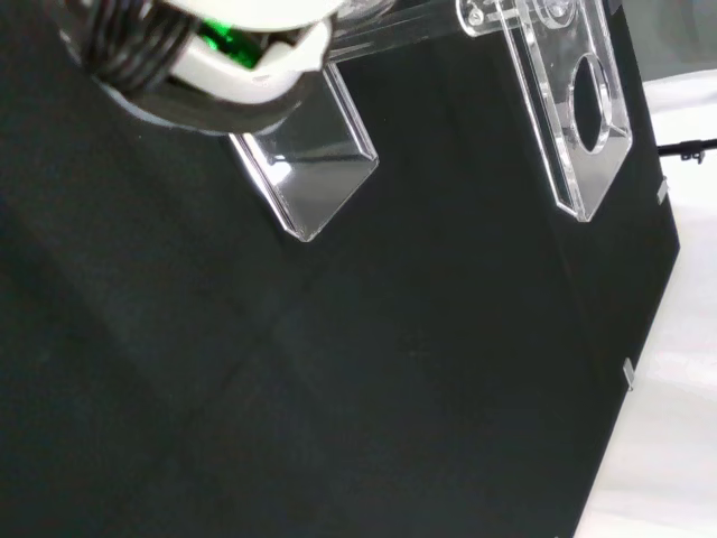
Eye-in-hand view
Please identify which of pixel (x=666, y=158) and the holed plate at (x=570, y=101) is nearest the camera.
the holed plate at (x=570, y=101)
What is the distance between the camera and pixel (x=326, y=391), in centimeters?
about 45.2 centimeters
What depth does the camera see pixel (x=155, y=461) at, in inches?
about 14.0 inches
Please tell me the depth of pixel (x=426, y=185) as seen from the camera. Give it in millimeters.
about 530 millimeters
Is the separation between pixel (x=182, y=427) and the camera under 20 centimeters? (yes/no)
no
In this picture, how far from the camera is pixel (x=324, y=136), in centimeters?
about 43.9 centimeters
